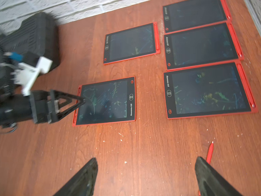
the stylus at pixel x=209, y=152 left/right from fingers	Right: 15.0cm.
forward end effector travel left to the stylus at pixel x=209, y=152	13.2cm.
